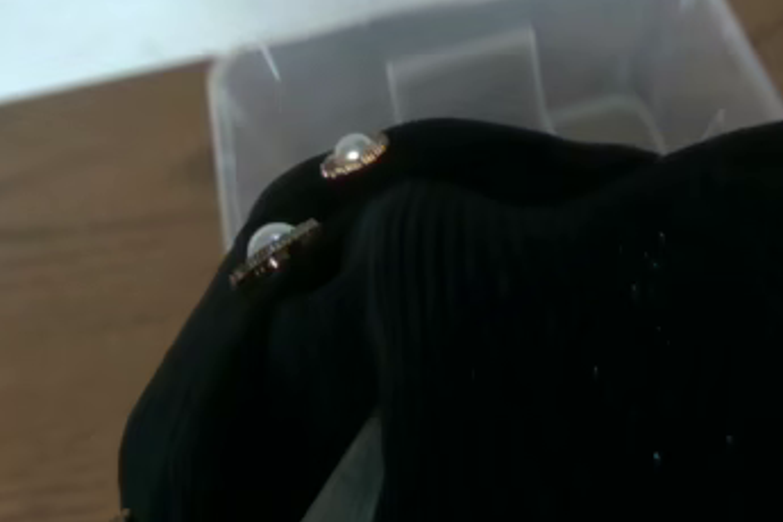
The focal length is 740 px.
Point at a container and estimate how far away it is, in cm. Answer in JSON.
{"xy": [593, 51], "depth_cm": 47.5}
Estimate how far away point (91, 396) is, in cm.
45.0
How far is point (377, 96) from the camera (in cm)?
45.4
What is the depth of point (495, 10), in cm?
42.7
